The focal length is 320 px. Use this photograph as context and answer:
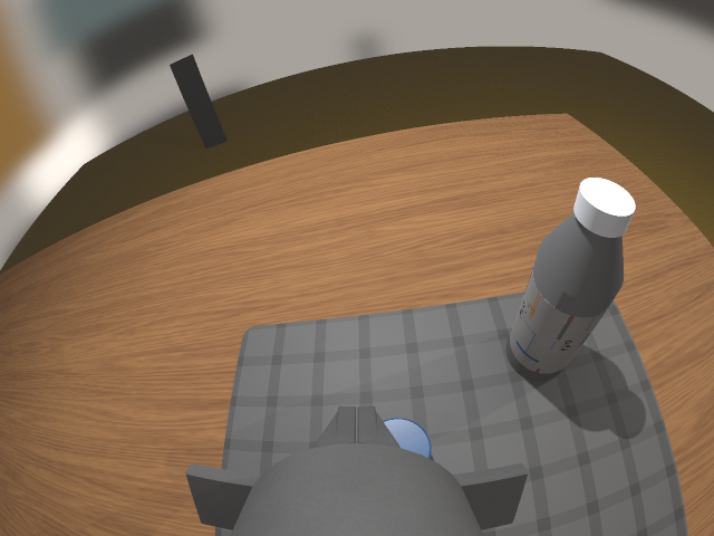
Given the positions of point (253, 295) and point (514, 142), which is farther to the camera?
point (514, 142)

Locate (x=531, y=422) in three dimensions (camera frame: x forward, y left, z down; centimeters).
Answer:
(18.9, -12.4, 11.0)

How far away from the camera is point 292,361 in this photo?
0.261m

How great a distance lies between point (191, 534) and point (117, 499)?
0.092m

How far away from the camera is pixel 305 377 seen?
249 millimetres

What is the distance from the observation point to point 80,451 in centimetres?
21.6

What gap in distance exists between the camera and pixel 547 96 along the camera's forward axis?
6.791ft

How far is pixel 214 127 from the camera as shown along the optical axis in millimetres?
2302

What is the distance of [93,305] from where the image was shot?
368 mm

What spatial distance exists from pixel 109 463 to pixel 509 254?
44.8 cm

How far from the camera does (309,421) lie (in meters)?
0.223

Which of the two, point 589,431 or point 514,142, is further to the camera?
point 514,142

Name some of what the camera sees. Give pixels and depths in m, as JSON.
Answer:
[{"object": "bottle", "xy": [571, 281], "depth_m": 0.136}]

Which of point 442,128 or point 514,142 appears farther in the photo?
point 442,128

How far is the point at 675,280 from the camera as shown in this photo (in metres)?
0.225

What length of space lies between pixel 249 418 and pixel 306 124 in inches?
93.79

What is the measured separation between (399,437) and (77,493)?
0.336 m

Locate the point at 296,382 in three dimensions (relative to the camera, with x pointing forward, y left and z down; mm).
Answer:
(248, 49, 92)
